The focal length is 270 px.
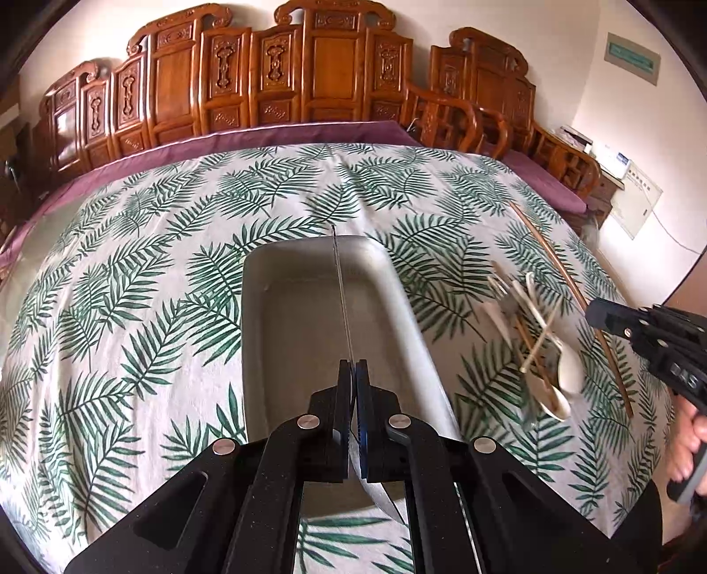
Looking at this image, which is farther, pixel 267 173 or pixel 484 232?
pixel 267 173

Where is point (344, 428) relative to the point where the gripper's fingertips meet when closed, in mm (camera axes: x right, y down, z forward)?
(-3, 6, -51)

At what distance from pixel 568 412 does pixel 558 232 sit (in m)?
0.401

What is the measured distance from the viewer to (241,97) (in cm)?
81.7

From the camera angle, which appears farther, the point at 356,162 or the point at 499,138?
the point at 499,138

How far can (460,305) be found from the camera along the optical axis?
27.3 cm

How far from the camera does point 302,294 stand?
255 millimetres

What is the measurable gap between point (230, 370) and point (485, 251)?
1.104 ft

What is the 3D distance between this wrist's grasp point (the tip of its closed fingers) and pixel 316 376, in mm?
88

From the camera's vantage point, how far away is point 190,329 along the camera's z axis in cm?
22.1

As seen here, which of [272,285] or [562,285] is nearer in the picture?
[272,285]

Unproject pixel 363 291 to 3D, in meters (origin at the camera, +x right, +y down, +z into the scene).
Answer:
(0.010, -0.009, 0.262)

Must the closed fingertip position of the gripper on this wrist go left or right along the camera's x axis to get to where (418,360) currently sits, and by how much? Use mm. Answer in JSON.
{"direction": "right", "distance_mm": 47}

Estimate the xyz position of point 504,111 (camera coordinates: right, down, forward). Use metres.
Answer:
(0.810, -1.016, 1.027)

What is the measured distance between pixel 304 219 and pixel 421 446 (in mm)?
313

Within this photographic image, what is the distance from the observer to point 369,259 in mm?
249

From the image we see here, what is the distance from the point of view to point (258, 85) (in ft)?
2.637

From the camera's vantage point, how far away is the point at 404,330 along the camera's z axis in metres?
0.210

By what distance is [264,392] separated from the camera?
0.194 metres

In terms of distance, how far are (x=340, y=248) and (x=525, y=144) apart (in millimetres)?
1590

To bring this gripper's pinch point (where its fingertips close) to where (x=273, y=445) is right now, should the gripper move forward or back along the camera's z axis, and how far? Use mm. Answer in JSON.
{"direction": "back", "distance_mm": 64}

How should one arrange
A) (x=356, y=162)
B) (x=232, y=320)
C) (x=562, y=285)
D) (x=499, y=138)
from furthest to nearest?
(x=499, y=138)
(x=356, y=162)
(x=562, y=285)
(x=232, y=320)

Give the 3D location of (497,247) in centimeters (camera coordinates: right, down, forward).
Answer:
(20.8, -7.6, 34.8)

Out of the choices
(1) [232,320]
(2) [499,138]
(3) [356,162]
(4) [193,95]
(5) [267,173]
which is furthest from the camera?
(4) [193,95]

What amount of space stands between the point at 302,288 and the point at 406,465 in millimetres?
210

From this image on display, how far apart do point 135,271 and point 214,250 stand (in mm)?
111

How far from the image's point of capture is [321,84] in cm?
86.7
